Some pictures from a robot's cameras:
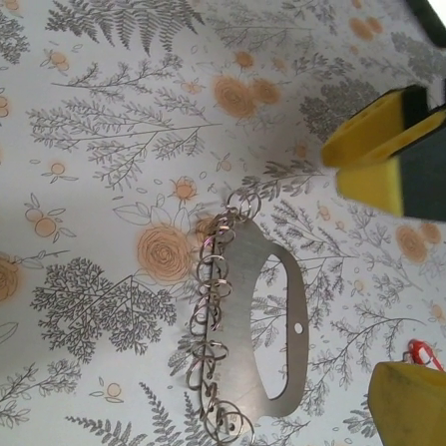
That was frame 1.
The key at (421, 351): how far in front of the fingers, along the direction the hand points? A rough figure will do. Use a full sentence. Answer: The along-axis distance from the fingertips to the key at (421, 351) works out to 7 in.
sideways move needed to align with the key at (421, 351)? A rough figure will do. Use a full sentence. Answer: Compared with the fingertips, the key at (421, 351) sits off to the side by 8 in right.
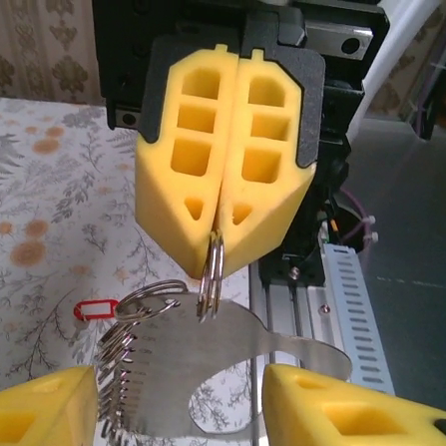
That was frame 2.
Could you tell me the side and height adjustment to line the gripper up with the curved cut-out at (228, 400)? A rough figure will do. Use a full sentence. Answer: The alignment correction needed for the curved cut-out at (228, 400) in the gripper's frame is 2 in right and 8 in down.
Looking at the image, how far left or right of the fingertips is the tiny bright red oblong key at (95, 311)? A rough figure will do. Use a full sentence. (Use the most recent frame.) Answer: The left/right gap between the gripper fingers and the tiny bright red oblong key at (95, 311) measures 3 in left.
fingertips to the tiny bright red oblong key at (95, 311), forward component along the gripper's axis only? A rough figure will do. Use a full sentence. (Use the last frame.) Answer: Measured along the approach axis, the fingertips are short of the tiny bright red oblong key at (95, 311) by 10 in.
